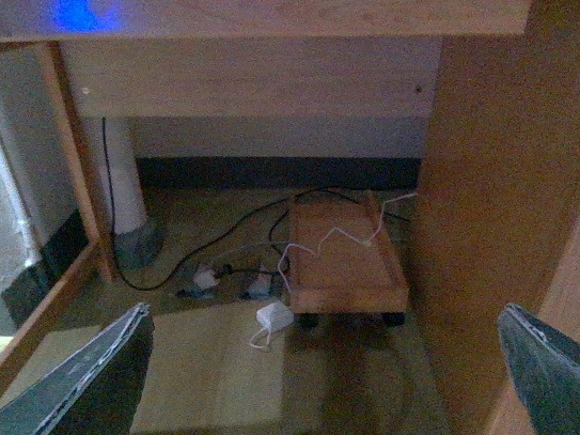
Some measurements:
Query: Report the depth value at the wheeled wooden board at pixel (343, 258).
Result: The camera is 101.4 cm from the wheeled wooden board at pixel (343, 258).
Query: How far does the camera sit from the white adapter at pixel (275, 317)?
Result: About 90.5 cm.
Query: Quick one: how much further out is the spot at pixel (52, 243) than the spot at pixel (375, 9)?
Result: The spot at pixel (52, 243) is 71.3 cm farther back.
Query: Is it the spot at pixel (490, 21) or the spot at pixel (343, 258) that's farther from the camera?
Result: Farther: the spot at pixel (343, 258)
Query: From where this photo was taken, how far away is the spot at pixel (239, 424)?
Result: The depth is 72.5 cm.
